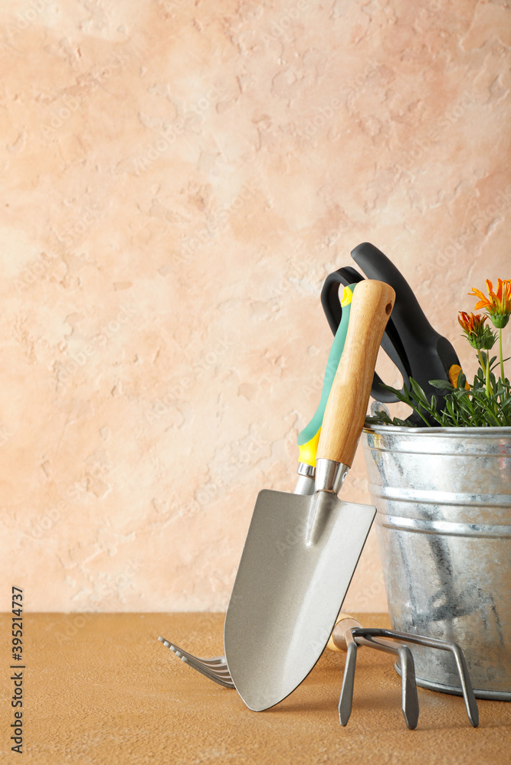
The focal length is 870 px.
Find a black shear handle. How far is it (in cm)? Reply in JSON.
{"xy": [401, 326], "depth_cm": 61.5}
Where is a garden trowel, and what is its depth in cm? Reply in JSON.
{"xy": [306, 534], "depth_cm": 57.5}
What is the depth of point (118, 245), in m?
0.787
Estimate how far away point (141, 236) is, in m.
0.788
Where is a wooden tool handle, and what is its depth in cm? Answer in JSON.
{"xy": [355, 371], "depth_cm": 56.5}
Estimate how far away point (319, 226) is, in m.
0.787
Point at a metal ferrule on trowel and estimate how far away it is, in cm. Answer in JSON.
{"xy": [323, 496], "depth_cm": 57.0}
